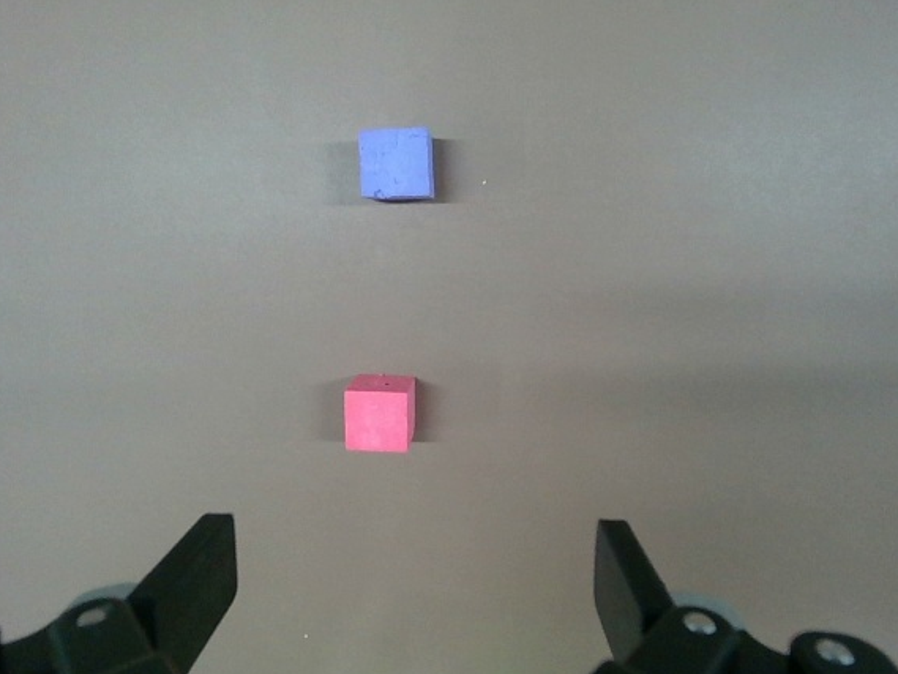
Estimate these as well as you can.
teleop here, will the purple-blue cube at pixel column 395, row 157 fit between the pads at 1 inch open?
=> Nope.
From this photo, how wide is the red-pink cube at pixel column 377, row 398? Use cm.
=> 6.5 centimetres.
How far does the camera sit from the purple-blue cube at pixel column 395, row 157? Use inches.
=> 21.3 inches.
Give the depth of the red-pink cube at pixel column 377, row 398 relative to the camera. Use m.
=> 0.576 metres.
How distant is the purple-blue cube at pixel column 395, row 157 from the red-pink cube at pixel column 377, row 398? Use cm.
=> 22.1 centimetres.
